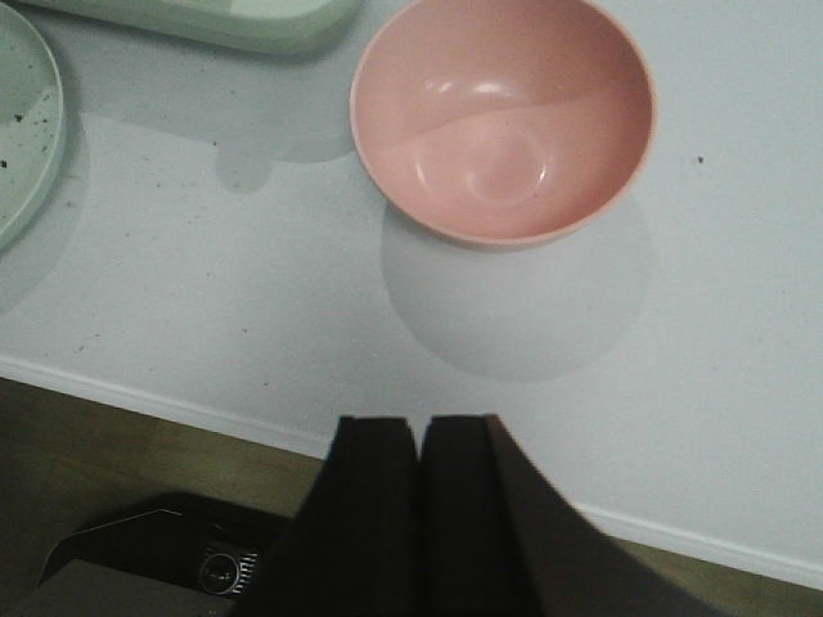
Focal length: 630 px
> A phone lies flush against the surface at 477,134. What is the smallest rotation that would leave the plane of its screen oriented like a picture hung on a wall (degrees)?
78°
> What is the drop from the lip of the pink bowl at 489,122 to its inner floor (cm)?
4.7 centimetres
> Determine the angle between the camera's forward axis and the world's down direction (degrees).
16°
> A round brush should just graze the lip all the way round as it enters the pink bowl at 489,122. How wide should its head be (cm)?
12.8 centimetres
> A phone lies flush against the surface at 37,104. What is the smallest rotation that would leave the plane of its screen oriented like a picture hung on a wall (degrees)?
88°
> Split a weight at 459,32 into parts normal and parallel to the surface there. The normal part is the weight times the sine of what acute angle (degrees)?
24°
